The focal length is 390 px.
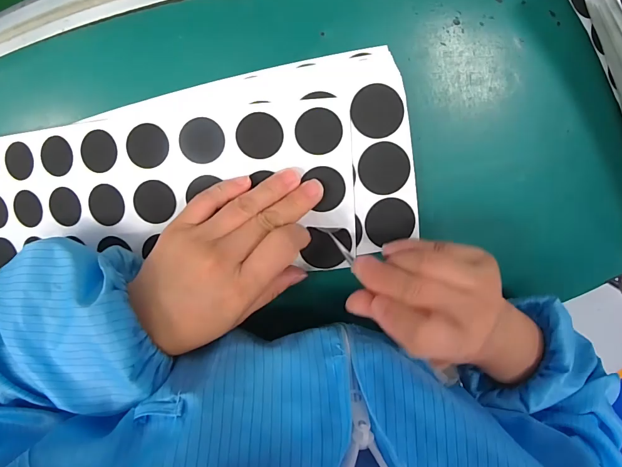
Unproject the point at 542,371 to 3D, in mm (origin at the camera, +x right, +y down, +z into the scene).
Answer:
(172, 109, 237)

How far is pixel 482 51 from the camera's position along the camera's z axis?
239mm

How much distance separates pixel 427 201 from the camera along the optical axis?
0.26m

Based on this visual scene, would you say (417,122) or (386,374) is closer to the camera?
(386,374)

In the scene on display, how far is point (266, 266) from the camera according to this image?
20.8cm

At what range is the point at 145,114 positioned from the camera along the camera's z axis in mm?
227

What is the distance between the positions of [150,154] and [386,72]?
0.537ft

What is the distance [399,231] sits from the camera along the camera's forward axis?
0.26 metres

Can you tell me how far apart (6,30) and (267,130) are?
0.24m

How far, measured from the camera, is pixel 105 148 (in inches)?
8.96

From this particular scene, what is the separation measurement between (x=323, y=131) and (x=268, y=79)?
49 millimetres

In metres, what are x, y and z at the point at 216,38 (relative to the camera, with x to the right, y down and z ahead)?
(-0.062, -0.130, 0.228)

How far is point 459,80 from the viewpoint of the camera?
9.60 inches

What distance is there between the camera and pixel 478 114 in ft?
0.83

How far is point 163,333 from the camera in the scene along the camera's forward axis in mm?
208

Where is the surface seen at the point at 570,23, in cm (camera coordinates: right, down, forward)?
(23.0, -16.5, 23.8)

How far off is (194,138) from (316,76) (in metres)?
0.09

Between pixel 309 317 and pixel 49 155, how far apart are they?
218mm

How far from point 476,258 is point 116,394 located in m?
0.21
